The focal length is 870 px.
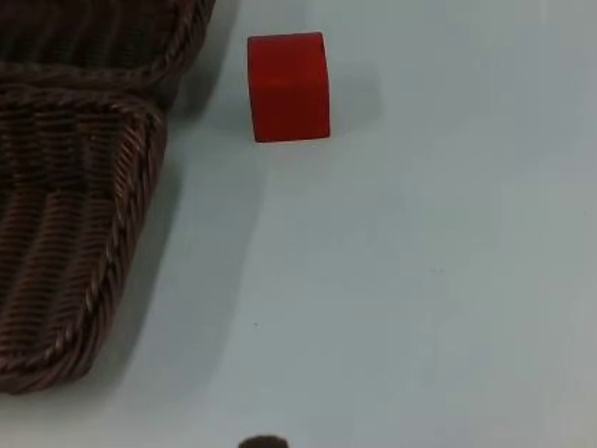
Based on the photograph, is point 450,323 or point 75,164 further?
point 75,164

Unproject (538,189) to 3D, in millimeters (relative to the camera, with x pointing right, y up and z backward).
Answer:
(148, 21, -536)

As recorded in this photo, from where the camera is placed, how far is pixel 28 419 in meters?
0.448

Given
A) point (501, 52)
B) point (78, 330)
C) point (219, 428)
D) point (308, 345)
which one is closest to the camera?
point (78, 330)

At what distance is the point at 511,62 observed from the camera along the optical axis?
619 millimetres

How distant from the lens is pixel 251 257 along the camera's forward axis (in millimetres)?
513

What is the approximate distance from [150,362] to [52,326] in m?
0.055

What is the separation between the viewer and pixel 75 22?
0.651m

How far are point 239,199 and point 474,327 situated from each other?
0.167 m

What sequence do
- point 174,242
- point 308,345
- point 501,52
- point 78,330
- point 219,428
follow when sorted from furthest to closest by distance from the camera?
point 501,52 > point 174,242 > point 308,345 > point 219,428 > point 78,330

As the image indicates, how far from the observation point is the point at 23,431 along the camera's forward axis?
1.455 ft

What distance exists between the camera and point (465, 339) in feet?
1.525

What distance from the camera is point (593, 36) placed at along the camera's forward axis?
634 millimetres

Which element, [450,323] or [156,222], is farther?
[156,222]

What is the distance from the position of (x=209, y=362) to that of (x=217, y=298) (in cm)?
4.2

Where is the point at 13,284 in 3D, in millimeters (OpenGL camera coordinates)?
(-157, -34, -491)

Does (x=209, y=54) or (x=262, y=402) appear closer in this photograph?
(x=262, y=402)

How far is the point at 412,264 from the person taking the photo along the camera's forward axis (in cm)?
50.2

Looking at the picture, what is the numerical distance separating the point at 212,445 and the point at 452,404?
0.122 meters

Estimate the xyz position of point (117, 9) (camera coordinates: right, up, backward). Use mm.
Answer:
(-133, 158, -660)

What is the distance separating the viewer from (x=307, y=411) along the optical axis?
0.441 meters

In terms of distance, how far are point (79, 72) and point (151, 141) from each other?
76 millimetres
